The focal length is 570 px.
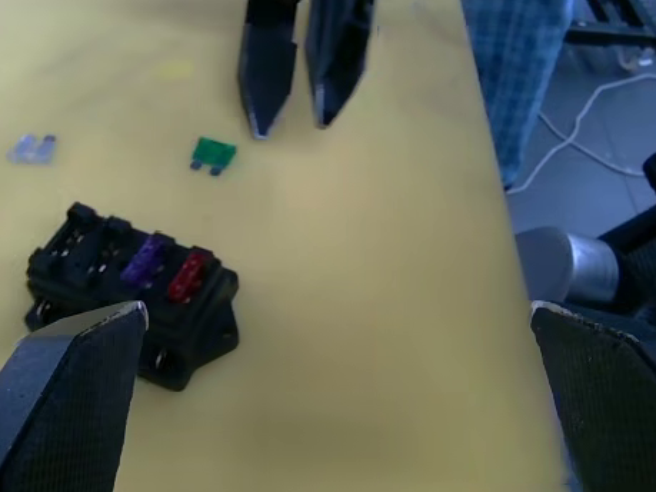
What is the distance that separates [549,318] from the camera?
0.10 meters

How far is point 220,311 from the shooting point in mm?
198

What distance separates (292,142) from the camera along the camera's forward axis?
0.27m

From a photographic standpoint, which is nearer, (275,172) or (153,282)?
(153,282)

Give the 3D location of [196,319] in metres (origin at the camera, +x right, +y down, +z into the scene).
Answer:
(-0.045, 0.024, 0.188)

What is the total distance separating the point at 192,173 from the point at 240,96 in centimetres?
5.7

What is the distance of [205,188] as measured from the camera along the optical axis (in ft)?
0.83

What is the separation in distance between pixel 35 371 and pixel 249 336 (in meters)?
0.15

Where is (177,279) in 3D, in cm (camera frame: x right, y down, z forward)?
(-4.9, 1.1, 18.1)

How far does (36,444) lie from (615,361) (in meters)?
0.08

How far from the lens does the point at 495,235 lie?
256mm

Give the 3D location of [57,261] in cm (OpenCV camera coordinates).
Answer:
(-9.4, 0.5, 19.0)

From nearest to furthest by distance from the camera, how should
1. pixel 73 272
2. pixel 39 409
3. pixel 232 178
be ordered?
1. pixel 39 409
2. pixel 73 272
3. pixel 232 178

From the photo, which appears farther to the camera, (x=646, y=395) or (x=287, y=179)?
(x=287, y=179)

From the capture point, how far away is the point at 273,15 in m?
0.27

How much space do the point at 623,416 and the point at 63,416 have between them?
73mm

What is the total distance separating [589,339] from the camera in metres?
0.09

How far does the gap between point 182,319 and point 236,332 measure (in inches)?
1.08

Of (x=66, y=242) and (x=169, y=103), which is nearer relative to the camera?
(x=66, y=242)

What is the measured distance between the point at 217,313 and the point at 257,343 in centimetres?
2.2

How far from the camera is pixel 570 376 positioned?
9.2 cm

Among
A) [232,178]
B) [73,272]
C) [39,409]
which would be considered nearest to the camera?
[39,409]

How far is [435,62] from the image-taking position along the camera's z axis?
32.5 cm
